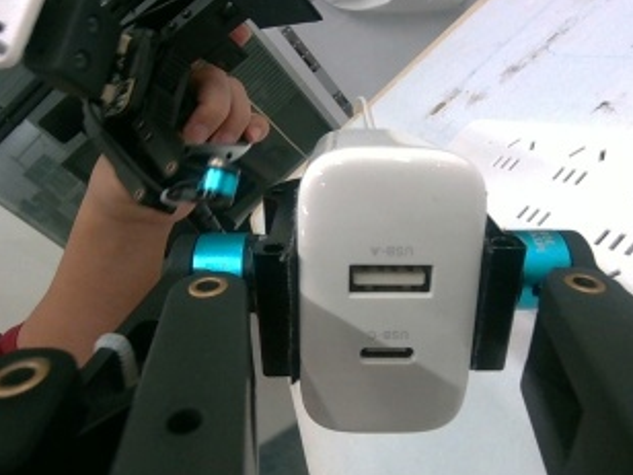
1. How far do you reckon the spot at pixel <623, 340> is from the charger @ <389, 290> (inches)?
~1.4 inches
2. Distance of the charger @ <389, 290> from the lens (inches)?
~3.1 inches
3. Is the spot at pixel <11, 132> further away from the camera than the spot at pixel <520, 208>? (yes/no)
Yes
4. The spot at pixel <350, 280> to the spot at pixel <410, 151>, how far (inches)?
~1.0 inches
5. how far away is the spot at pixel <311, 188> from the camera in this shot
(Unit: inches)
~2.9 inches
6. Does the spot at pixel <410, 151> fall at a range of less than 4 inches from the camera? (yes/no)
Yes
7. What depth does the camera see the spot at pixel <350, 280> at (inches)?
~3.1 inches
